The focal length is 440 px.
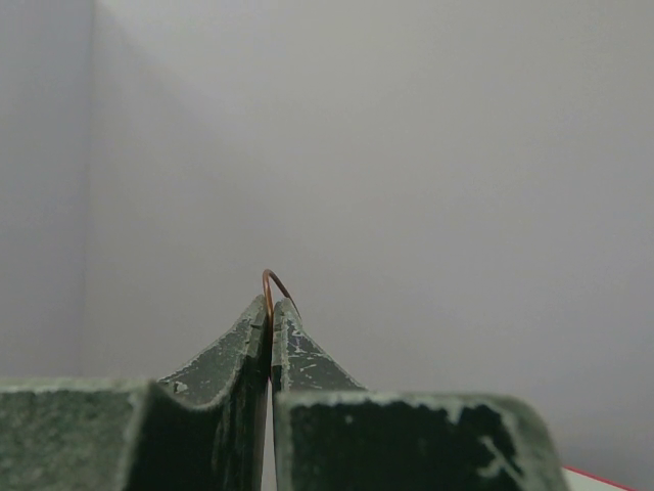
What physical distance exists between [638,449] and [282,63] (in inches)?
40.31

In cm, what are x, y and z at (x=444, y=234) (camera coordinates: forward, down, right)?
(77.1, -1.8, 19.8)

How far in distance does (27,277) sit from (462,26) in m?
0.703

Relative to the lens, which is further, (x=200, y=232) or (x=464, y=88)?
(x=200, y=232)

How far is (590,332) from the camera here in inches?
33.38

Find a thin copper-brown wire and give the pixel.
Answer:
(272, 275)

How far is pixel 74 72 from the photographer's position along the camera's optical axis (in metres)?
0.582

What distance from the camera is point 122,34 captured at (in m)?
0.635

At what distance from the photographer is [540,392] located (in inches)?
34.85

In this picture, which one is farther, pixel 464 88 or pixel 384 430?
pixel 464 88

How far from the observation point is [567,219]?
0.774m

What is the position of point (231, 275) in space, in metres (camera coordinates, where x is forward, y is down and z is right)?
(0.772, 0.053, -0.170)

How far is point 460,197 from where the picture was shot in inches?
29.56

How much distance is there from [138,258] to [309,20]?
0.476 meters

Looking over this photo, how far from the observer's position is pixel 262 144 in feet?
2.306

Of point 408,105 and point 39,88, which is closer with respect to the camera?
point 39,88

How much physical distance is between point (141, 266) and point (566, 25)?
77.2 centimetres

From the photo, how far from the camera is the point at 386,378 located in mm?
857
